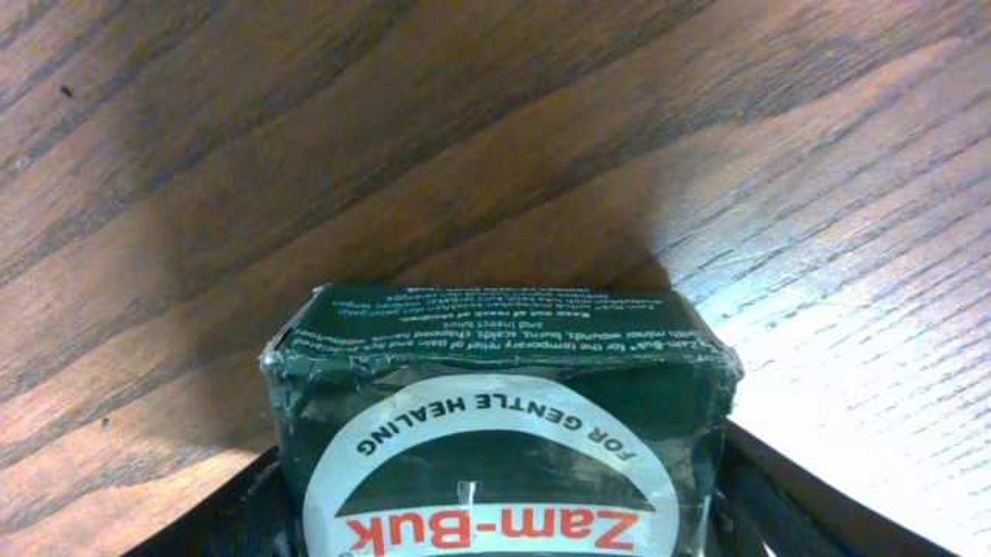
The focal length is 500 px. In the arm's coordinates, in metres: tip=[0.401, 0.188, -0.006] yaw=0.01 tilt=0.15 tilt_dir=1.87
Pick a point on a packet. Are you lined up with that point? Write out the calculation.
Packet: at (500, 415)
Going straight down, the gripper lands at: (489, 460)
Gap right in the image ≈ 0.003 m
Gap up in the image ≈ 0.023 m
Image right, in the arm's axes = (cos(yaw), sin(yaw)) = (cos(0.01), sin(0.01)) = (1.000, 0.010)
Image up, in the arm's axes = (-sin(yaw), cos(yaw)) = (-0.010, 1.000)
Move = gap right · image right + gap up · image up = 0.003 · (1.000, 0.010) + 0.023 · (-0.010, 1.000) = (0.003, 0.023) m
Target = tip + move = (0.401, 0.188) + (0.003, 0.023) = (0.404, 0.211) m
Distance to move = √(0.003² + 0.023²) = 0.023 m
Lined up (within 0.02 m)? 0.023 ≥ 0.02, so no
